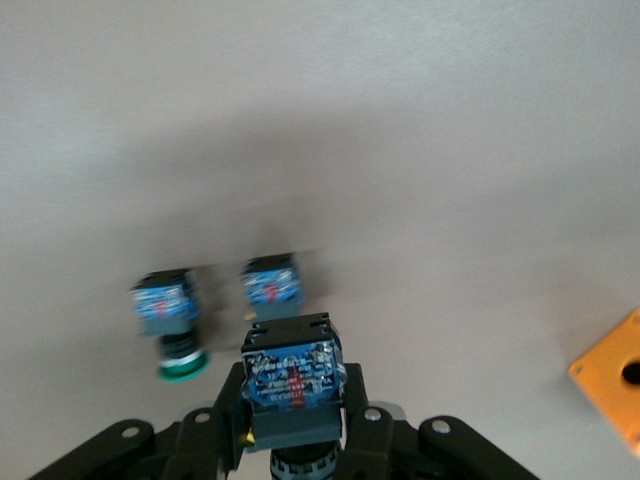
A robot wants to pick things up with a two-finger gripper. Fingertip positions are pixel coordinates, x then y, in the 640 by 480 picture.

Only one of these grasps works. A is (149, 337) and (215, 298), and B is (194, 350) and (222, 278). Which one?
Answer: A

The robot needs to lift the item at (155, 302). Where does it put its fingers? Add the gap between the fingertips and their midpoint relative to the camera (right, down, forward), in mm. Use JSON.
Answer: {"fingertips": [[131, 302], [216, 320]], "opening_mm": 66, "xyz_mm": [-113, 53, 295]}

